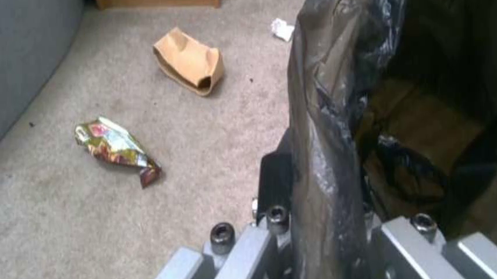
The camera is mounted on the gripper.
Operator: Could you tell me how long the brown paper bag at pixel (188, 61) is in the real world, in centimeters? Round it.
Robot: About 18 cm, I think.
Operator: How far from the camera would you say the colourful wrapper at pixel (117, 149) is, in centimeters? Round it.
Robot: The colourful wrapper at pixel (117, 149) sits about 54 cm away.
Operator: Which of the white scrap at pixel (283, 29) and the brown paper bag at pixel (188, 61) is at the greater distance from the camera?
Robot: The white scrap, it's more distant.
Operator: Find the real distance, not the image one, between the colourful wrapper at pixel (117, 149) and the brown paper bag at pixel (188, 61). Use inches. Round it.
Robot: I get 9 in.
